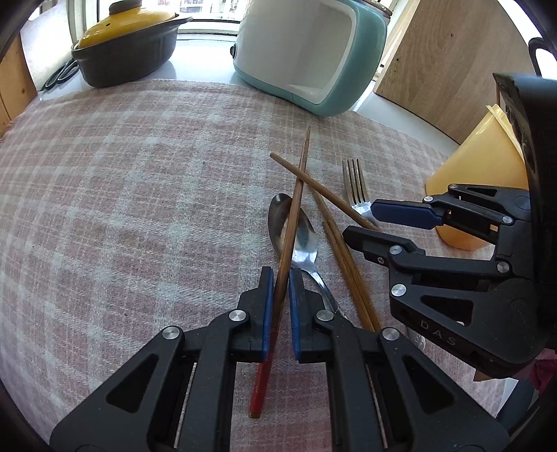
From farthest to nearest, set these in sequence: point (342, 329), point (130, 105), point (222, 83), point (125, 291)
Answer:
point (222, 83), point (130, 105), point (125, 291), point (342, 329)

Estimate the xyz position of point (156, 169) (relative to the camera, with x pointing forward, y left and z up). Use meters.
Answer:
(0.143, 0.095, 0.038)

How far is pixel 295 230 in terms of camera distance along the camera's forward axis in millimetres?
134

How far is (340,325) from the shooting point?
0.072 meters

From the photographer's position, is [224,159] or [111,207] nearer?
[111,207]

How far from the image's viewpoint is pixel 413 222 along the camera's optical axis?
0.439 ft

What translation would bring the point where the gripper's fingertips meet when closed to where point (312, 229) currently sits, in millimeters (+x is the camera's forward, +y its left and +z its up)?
(20, -24, 27)

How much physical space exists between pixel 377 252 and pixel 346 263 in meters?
0.032

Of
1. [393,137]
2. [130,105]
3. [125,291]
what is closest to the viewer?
[125,291]

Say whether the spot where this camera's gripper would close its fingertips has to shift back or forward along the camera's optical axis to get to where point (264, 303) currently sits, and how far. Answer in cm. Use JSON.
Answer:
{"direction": "back", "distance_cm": 4.4}

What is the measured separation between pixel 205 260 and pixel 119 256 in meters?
0.060

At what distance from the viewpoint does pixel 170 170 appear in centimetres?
14.5

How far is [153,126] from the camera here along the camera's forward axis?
0.524ft

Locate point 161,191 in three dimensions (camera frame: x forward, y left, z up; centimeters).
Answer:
(13.6, 8.5, 2.0)

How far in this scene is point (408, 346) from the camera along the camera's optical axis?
0.055m

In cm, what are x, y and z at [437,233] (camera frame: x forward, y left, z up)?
(19.2, -17.6, -1.5)

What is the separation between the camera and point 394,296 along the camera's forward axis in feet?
0.271

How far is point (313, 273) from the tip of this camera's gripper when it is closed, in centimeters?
2.3

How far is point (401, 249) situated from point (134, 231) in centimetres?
16.2

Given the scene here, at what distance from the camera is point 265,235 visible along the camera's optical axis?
142mm

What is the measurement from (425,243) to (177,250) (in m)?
0.219

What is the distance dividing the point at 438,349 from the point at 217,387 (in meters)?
0.202

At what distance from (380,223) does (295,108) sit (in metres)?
0.151

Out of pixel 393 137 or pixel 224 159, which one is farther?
pixel 393 137

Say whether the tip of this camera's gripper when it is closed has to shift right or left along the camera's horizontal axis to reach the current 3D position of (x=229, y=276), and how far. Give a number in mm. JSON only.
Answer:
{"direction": "left", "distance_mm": 30}

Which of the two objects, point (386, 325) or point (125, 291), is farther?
point (386, 325)

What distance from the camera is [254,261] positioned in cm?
13.3
